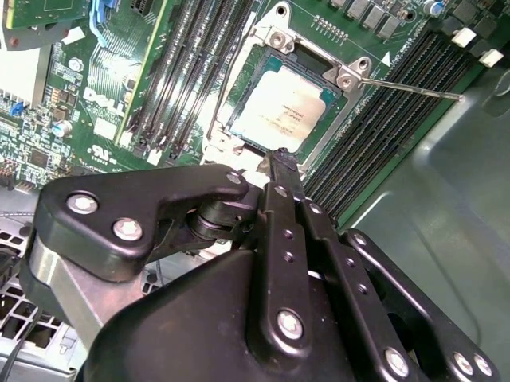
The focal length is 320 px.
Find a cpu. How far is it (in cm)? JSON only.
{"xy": [286, 110], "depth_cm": 19.0}
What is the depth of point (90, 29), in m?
0.176
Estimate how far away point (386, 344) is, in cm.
6.9
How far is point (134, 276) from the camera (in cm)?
7.1
